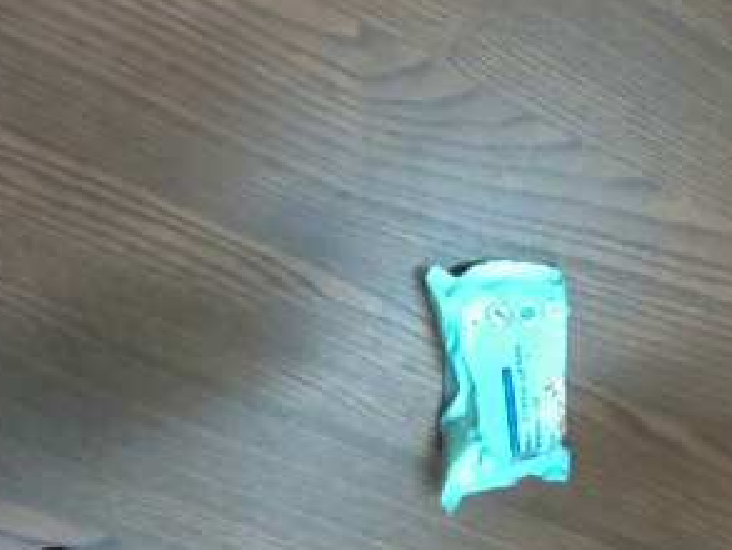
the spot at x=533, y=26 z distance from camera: 17.2 inches
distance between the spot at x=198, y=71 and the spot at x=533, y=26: 6.9 inches
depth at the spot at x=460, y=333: 16.3 inches
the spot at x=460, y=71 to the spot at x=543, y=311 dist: 5.3 inches
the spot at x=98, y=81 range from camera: 16.2 inches
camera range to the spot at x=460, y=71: 17.0 inches
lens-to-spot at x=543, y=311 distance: 16.5 inches
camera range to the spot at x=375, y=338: 16.9 inches
